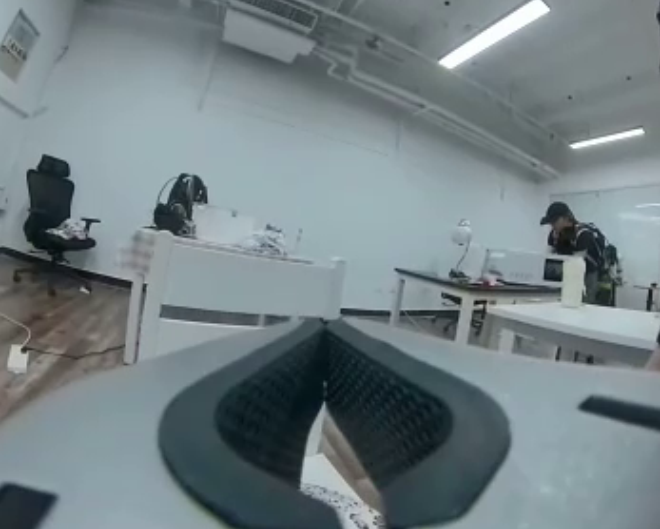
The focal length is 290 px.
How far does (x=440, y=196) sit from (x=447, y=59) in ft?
7.141

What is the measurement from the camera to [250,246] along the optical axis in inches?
64.48

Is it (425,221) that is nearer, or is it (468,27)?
(468,27)

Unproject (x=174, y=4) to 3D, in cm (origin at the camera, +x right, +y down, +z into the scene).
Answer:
(-192.3, -295.8, 220.2)

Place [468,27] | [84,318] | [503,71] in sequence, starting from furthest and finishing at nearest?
[503,71], [468,27], [84,318]

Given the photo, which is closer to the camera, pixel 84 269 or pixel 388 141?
pixel 84 269

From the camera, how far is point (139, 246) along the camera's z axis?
137.6 centimetres

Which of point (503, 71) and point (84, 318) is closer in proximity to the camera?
point (84, 318)

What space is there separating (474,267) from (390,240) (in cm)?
201.9

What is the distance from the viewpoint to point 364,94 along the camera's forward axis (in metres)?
3.401

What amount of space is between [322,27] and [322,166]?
66.30 inches

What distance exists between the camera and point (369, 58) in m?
3.113

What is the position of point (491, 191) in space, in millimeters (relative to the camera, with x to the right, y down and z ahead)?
(2917, -1181, 4627)

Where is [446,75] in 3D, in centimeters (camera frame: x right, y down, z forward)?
(181.7, -276.3, 349.8)

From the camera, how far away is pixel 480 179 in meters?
4.474

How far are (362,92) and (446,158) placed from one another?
1730mm

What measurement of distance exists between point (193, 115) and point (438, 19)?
125.66 inches

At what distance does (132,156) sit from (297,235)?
6.740 feet

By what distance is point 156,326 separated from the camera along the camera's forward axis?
1.424 feet

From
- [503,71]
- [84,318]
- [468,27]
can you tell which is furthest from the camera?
[503,71]

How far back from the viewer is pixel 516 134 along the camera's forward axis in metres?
4.465

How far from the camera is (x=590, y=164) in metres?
4.213

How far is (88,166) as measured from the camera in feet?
7.711
